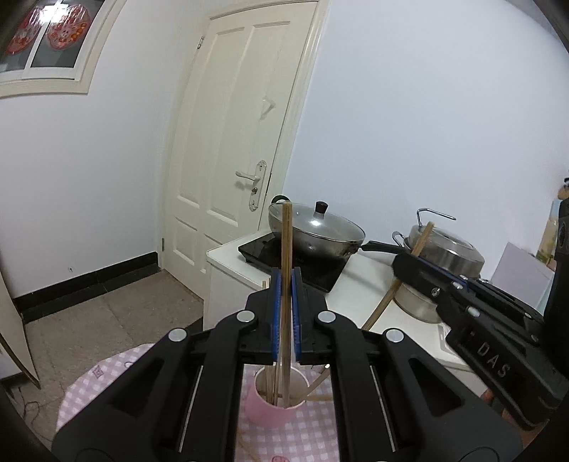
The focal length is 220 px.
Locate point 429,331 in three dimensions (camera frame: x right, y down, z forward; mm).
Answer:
(394, 309, 455)

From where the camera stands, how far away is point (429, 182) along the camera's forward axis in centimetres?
72.4

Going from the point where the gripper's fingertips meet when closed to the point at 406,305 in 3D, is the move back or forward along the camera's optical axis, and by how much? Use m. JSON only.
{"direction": "forward", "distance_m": 0.399}

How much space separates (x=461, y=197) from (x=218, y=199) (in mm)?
1195

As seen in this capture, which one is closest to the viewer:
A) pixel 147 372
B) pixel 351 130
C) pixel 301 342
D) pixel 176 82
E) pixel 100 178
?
pixel 147 372

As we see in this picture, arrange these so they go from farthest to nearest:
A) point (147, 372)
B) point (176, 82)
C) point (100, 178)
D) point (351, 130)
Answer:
point (176, 82)
point (100, 178)
point (351, 130)
point (147, 372)

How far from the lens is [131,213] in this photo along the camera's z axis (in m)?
1.289

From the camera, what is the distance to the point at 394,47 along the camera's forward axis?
65.6cm

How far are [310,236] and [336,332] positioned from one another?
49.7 centimetres

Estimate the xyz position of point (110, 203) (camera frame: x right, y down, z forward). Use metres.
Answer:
(-1.163, -0.105, 1.101)

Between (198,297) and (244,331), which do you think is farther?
(198,297)

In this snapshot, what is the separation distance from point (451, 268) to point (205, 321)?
0.767 meters

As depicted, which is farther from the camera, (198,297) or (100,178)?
(198,297)

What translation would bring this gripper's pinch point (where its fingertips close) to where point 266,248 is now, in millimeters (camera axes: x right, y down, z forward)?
(-59, 53, 514)

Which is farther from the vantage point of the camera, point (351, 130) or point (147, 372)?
point (351, 130)

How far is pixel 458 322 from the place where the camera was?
0.064 metres

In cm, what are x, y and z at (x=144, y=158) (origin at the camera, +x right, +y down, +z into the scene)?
(-97.6, -41.5, 124.2)

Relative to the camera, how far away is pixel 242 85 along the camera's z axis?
101.3 cm

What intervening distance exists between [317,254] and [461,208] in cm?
63.4

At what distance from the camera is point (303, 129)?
917 mm

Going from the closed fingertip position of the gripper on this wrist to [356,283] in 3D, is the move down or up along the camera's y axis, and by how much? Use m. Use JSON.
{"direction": "down", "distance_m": 0.168}

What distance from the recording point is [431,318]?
482 millimetres

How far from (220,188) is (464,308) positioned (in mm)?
1214

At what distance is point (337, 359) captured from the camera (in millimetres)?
56

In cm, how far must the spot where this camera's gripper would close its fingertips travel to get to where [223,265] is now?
48.3

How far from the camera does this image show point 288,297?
0.379 ft

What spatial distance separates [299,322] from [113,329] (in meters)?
1.418
